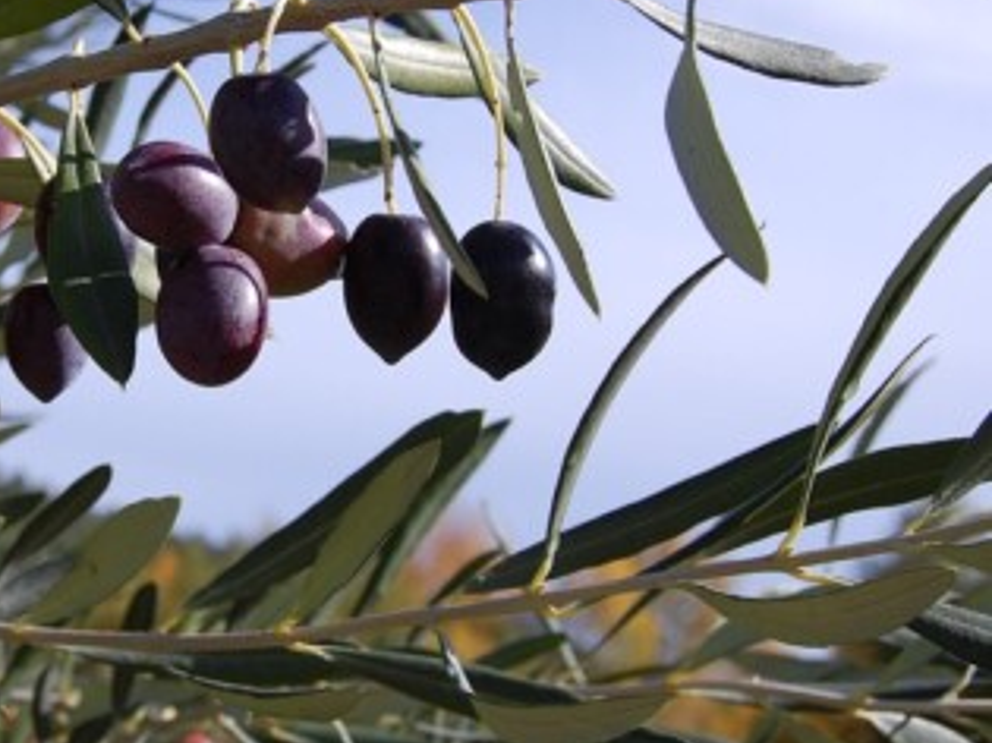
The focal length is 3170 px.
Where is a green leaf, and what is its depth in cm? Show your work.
Pixel: (603, 410)
Edge pixels: (536, 580), (713, 259)
Size in the image = √((713 − 536)² + (580 − 259)²) = 367 px
Physical size ≈ 5.2 cm
Depth = focal length × physical size / size in the image = 3170 × 5.2 / 367 = 44.9 cm
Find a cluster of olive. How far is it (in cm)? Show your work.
Pixel: (285, 253)
Edge pixels: (26, 291), (549, 272)
Size in the image = √((549 − 26)² + (291 − 272)²) = 523 px
Physical size ≈ 6.8 cm
Depth = focal length × physical size / size in the image = 3170 × 6.8 / 523 = 41.2 cm
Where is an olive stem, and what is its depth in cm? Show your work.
Pixel: (373, 108)
Edge pixels: (335, 26), (395, 209)
Size in the image = √((395 − 335)² + (209 − 26)²) = 193 px
Physical size ≈ 2.6 cm
Depth = focal length × physical size / size in the image = 3170 × 2.6 / 193 = 42.7 cm
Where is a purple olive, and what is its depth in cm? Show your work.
Pixel: (505, 300)
Edge pixels: (499, 379), (508, 221)
Size in the image = √((508 − 499)² + (379 − 221)²) = 158 px
Physical size ≈ 2.1 cm
Depth = focal length × physical size / size in the image = 3170 × 2.1 / 158 = 42.1 cm
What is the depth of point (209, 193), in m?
0.405
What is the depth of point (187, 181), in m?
0.404
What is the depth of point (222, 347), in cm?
40.4
